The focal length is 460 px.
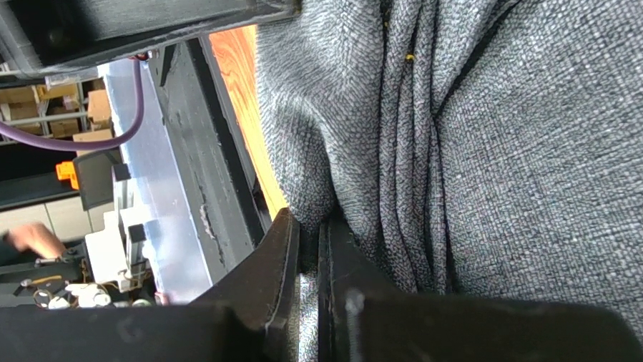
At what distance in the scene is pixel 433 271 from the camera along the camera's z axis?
0.13 metres

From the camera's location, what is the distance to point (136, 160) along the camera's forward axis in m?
0.69

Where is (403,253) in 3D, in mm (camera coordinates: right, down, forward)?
(22, 19, 124)

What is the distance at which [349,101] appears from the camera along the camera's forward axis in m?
0.11

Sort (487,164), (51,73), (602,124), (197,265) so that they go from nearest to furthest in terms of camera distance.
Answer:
1. (602,124)
2. (487,164)
3. (51,73)
4. (197,265)

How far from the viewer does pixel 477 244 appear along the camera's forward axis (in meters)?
0.12

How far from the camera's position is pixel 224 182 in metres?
0.30

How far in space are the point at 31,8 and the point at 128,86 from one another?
0.52m

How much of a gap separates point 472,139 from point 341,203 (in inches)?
1.50

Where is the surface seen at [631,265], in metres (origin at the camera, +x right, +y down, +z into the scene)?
(0.055, 0.015, 0.084)

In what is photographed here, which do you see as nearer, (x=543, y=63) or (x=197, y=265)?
(x=543, y=63)

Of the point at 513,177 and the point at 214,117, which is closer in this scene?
the point at 513,177

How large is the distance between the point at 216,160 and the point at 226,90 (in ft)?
0.16

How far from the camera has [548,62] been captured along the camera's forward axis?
0.297ft

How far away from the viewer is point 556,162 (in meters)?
0.09

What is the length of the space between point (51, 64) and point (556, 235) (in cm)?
14.1

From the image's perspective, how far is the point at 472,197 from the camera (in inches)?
4.48

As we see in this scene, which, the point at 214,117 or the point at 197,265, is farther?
the point at 197,265

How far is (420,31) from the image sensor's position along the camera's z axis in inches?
4.27

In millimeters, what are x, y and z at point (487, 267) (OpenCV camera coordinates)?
(40, 21, 114)

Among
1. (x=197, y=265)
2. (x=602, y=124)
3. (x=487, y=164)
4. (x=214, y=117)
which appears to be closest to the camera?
(x=602, y=124)

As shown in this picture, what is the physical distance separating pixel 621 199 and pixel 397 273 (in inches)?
2.25
